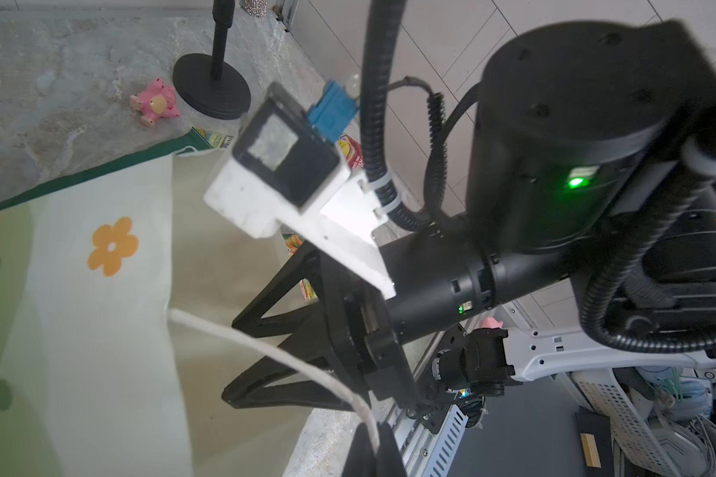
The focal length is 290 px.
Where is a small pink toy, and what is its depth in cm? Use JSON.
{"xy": [154, 101], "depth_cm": 40.3}
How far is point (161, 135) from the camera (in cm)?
42.2
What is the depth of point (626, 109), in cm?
8.8
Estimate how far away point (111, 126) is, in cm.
39.0
